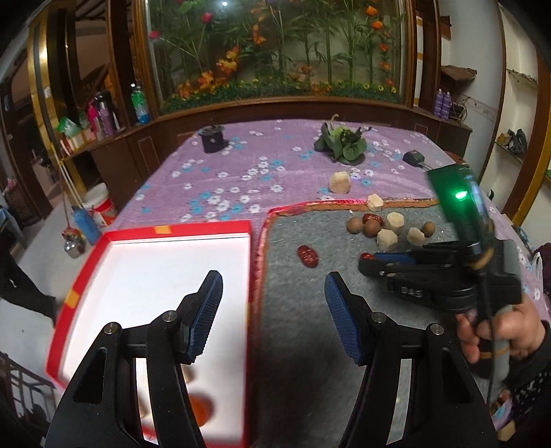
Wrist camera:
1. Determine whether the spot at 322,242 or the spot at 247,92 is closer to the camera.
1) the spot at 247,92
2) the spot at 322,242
2) the spot at 322,242
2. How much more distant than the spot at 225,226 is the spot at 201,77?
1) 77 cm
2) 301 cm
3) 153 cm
1) 77 cm
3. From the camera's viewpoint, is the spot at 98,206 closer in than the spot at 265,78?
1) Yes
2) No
2) No
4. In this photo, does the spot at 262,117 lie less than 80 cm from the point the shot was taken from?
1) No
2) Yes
1) No
